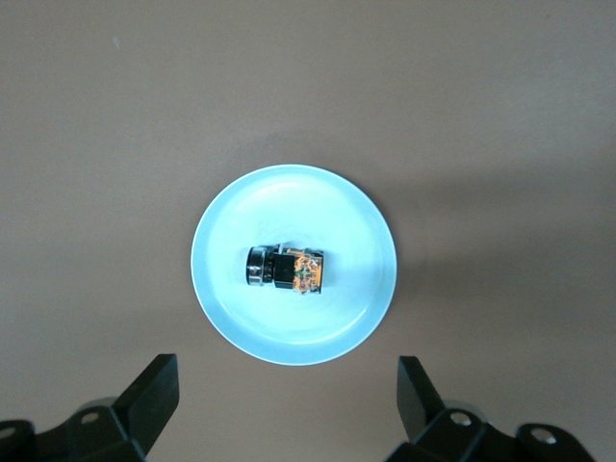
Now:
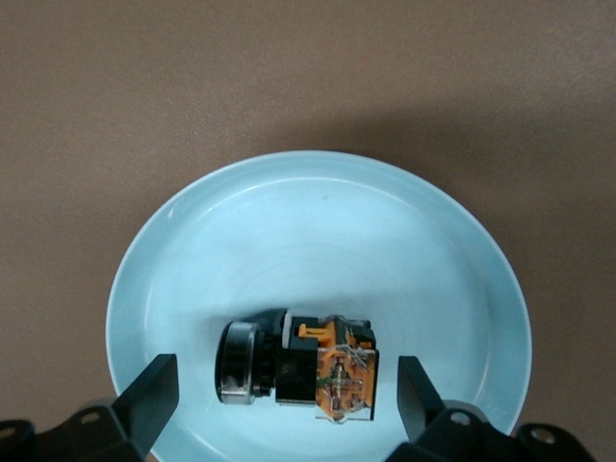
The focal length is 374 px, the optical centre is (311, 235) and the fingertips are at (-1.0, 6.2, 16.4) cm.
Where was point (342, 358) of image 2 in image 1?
[306, 261]
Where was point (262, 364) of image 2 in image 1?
[268, 263]
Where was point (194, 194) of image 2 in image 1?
[239, 184]
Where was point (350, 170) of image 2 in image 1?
[314, 174]
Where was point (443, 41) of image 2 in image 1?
[357, 119]
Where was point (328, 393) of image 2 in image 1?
[299, 279]
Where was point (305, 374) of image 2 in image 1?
[288, 267]
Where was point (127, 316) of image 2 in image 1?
[203, 243]
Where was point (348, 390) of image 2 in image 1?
[309, 278]
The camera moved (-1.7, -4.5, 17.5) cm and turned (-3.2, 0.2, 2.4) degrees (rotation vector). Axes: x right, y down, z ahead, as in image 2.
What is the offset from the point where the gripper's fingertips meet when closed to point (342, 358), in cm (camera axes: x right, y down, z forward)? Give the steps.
In image 1: (306, 261)
Lens distortion: small
Corrected for the turn = (306, 261) rotated by (3.2, -0.2, -2.4) degrees = (305, 240)
Shift in y = 240 - 358 = -118 px
Pixels from centre = 240 - 235 = 5 px
Depth = (focal length * move down - pixels from centre * move ahead) / shift = (374 * (-4.5) - 5 * 17.5) / (-118) = (-1683 - 87.5) / (-118) = -1770.5 / (-118) = 15.0 cm
Right of the camera = (x - centre x) * depth / focal length = (342 - 311) * 15.0 / 374 = 1.2 cm
Down from the camera = (y - centre y) * depth / focal length = (358 - 235) * 15.0 / 374 = 4.9 cm
From the fingertips = (right, down, depth) - fingertips = (1.2, 4.9, 15.0) - (-1.0, 6.2, 16.4) = (2.2, -1.3, -1.4) cm
If I closed now, would that point be between the fingertips? maybe
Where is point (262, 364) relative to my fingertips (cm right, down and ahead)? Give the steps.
In image 1: (268, 263)
Lens distortion: small
Corrected for the turn = (268, 263) rotated by (3.2, -0.2, -2.4) degrees = (268, 244)
Shift in y = 244 - 364 = -120 px
Pixels from centre = 244 - 235 = 9 px
Depth = (focal length * move down - pixels from centre * move ahead) / shift = (374 * (-4.5) - 9 * 17.5) / (-120) = (-1683 - 157.5) / (-120) = -1840.5 / (-120) = 15.3 cm
Right of the camera = (x - centre x) * depth / focal length = (262 - 311) * 15.3 / 374 = -2.0 cm
Down from the camera = (y - centre y) * depth / focal length = (364 - 235) * 15.3 / 374 = 5.3 cm
From the fingertips = (right, down, depth) - fingertips = (-2.0, 5.3, 15.3) - (-1.0, 6.2, 16.4) = (-1.0, -0.9, -1.1) cm
If I closed now, would that point be between the fingertips? maybe
